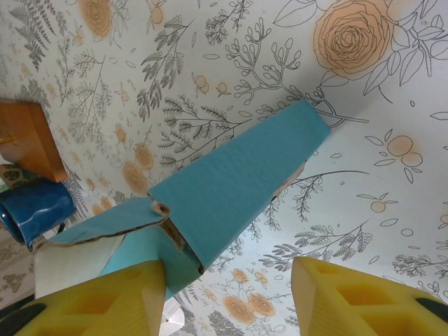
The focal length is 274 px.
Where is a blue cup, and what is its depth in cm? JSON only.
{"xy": [34, 209], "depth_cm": 41.0}
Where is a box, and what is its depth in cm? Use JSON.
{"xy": [231, 182], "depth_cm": 10.5}
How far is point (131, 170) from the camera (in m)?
0.32
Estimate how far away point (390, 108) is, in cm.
14.7
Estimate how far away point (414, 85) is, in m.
0.14
